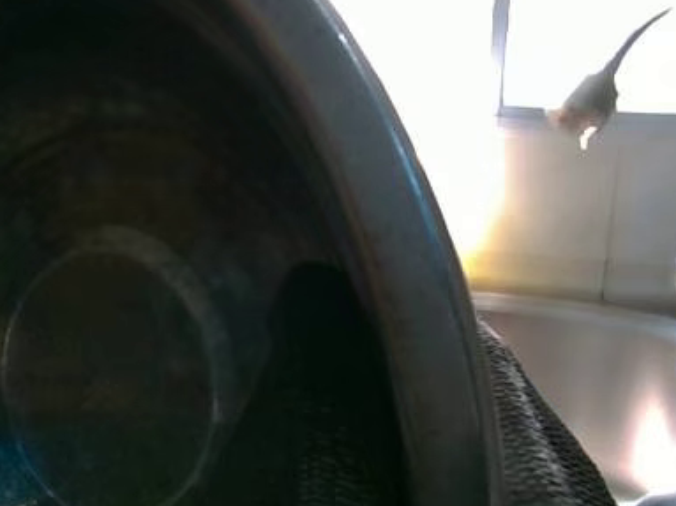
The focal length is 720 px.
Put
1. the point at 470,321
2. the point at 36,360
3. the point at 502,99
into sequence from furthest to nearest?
the point at 502,99 > the point at 36,360 > the point at 470,321

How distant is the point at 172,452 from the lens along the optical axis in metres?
0.122

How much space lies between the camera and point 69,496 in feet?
0.428

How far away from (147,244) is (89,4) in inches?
1.59

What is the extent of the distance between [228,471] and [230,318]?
0.056 m

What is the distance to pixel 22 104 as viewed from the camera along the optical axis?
0.120 metres

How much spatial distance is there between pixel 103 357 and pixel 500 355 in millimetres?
79

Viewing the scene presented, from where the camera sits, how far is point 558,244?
848mm

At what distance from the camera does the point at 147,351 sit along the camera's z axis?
4.83 inches

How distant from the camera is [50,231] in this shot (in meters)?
0.128

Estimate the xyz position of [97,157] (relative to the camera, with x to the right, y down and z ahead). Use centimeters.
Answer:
(-4.1, -1.6, 12.1)

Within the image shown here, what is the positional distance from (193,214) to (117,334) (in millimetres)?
27

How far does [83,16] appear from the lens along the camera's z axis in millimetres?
103

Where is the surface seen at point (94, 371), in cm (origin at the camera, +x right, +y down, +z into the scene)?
(-4.3, 2.1, 12.7)

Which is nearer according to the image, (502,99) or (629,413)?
(629,413)

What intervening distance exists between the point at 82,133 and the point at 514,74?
0.835 m

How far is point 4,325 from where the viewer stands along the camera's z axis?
133 millimetres

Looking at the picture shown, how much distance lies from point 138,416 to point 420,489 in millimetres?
77

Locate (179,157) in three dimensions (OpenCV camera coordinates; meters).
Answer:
(-0.026, -0.015, 0.115)

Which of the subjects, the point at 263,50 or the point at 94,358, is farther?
the point at 94,358

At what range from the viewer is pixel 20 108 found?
0.121 meters

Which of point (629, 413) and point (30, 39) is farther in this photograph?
point (629, 413)

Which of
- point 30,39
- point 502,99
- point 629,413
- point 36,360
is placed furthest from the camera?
point 502,99
